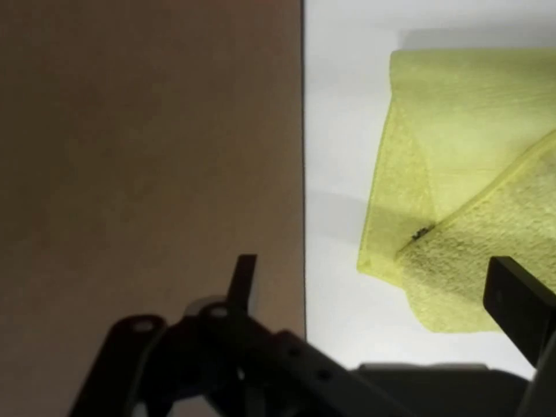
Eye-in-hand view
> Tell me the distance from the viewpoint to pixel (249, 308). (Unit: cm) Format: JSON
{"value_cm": 12.8}
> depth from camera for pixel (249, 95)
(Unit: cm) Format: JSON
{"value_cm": 20.2}
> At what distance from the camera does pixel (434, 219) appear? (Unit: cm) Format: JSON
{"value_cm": 22.4}
